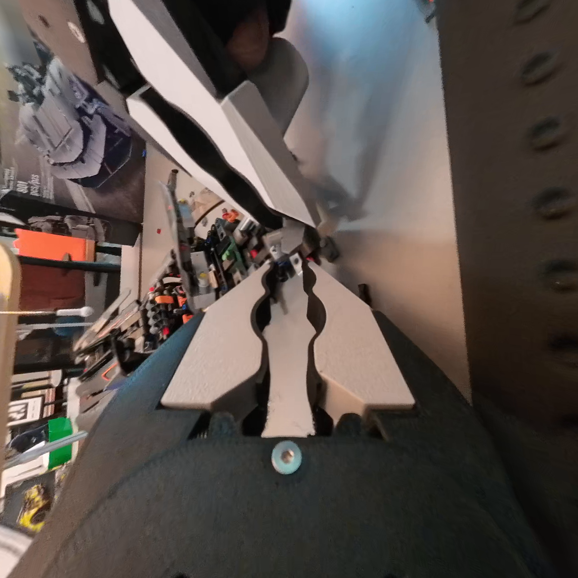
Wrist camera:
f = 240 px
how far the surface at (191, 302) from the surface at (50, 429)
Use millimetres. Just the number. 2100
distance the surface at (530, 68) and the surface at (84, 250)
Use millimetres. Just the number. 1837
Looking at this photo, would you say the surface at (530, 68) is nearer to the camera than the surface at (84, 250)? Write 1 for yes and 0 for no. 1
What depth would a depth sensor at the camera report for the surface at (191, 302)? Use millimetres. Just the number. 157
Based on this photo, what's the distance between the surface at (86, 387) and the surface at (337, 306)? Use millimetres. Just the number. 265
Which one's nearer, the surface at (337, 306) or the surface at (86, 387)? surface at (337, 306)
